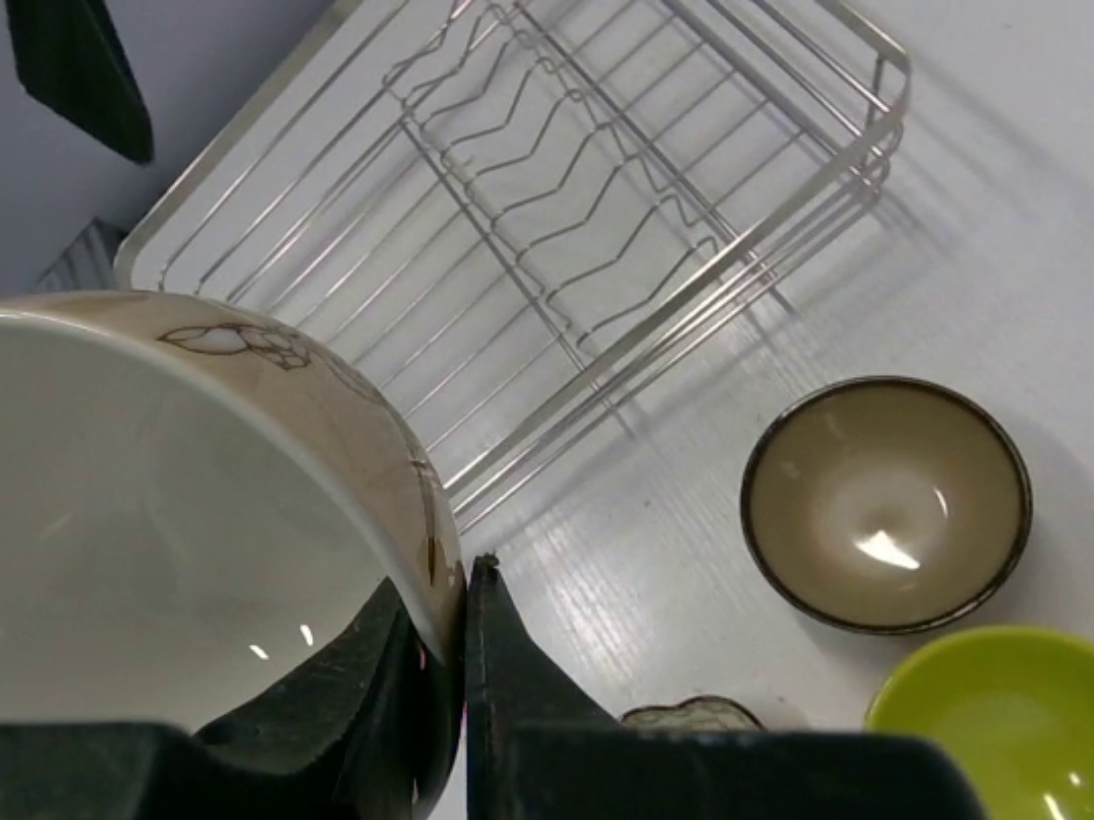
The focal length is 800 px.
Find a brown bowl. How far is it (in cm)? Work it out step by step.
Pixel: (885, 502)
Endpoints: (886, 378), (886, 632)
Size in pixels = 632 − 378 = 254 px
Actual size ≈ 11.0 cm
Distance = focal length × actual size / size in pixels = 800 × 11.0 / 254 = 34.6 cm
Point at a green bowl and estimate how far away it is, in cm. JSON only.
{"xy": [1011, 699], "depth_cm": 31.4}
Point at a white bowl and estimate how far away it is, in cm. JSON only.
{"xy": [108, 506], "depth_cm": 16.3}
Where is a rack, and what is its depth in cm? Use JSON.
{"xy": [561, 193], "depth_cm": 51.4}
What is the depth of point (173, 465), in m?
0.161
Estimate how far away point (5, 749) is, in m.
0.034
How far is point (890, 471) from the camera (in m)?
0.383
